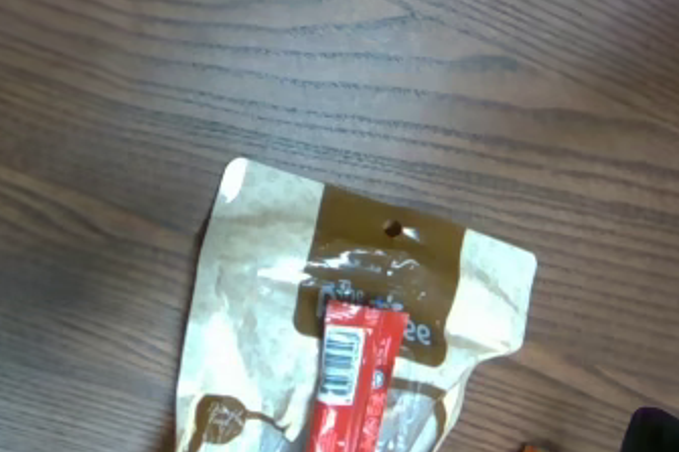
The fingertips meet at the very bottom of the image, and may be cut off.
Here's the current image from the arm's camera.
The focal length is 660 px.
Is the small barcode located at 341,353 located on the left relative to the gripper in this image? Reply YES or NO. NO.
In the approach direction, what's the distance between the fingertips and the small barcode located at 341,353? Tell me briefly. Close to 5.6 inches.
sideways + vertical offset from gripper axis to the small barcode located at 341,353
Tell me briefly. It's 1.3 inches to the right and 3.7 inches down.
